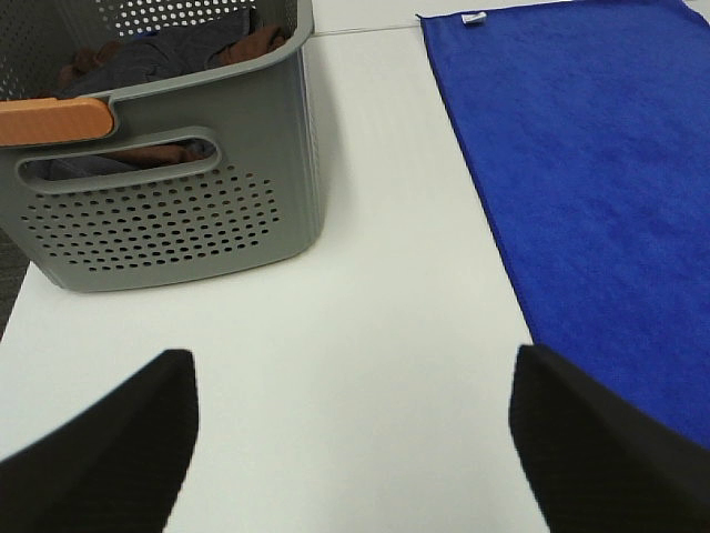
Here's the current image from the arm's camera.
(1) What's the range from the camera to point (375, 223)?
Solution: 486 mm
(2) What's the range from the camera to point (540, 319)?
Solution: 415 mm
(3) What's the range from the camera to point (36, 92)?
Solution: 516 mm
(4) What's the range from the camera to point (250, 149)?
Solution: 354 mm
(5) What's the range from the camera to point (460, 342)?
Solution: 405 mm
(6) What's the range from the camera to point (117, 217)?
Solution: 373 mm
